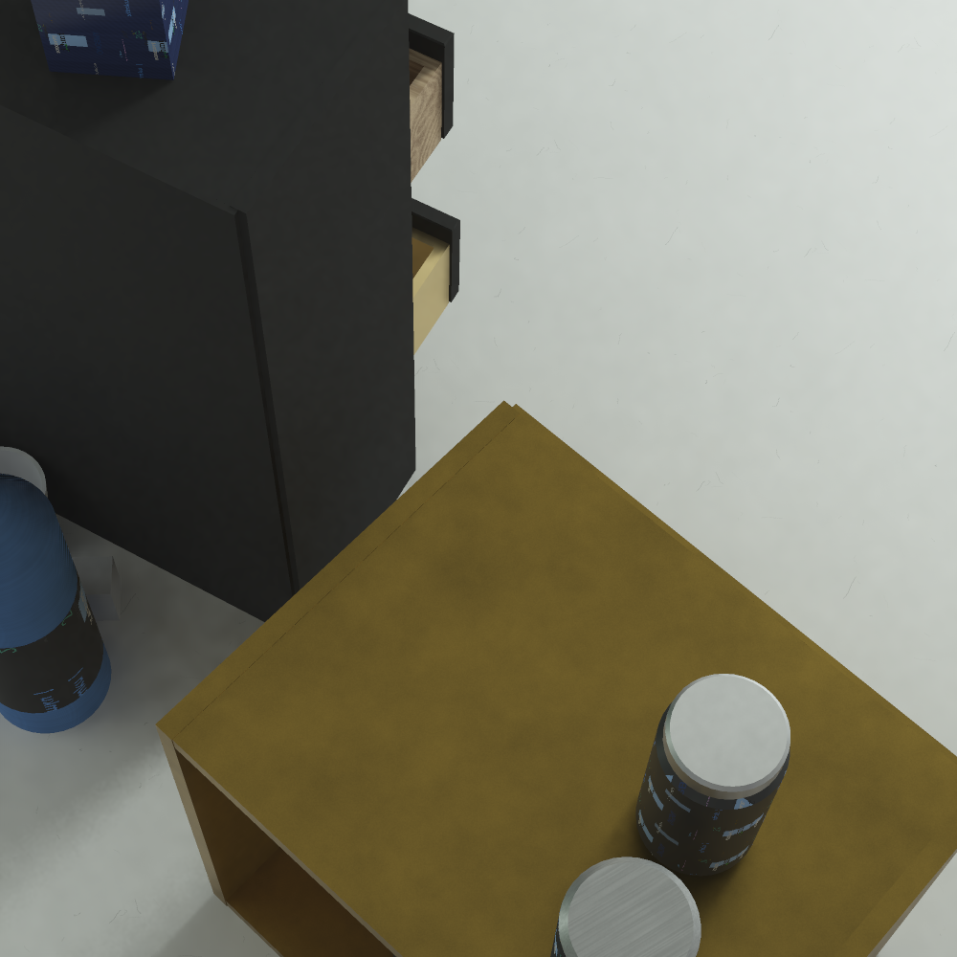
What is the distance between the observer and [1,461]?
55.85 inches

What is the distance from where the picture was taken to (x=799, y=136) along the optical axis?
5.500 ft

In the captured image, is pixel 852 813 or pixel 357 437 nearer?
pixel 852 813

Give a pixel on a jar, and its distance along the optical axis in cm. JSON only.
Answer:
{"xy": [712, 773], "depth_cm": 91.9}

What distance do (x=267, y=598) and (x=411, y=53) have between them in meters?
0.42

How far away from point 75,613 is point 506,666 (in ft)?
1.16

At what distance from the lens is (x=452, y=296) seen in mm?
1444

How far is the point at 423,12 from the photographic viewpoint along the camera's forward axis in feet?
5.69

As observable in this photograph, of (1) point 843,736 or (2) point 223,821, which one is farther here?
(2) point 223,821

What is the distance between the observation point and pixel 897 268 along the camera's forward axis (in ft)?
5.29

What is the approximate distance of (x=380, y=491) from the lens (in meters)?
1.45

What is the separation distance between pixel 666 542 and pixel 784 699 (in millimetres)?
114

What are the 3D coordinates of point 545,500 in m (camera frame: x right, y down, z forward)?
(0.039, 0.013, 1.138)

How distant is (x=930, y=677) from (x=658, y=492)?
0.811 ft

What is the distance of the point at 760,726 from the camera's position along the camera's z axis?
3.054ft

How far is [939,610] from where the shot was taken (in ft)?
4.81

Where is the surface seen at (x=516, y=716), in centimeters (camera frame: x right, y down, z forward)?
(2.1, 13.1, 107.4)

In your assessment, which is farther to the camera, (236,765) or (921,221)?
(921,221)
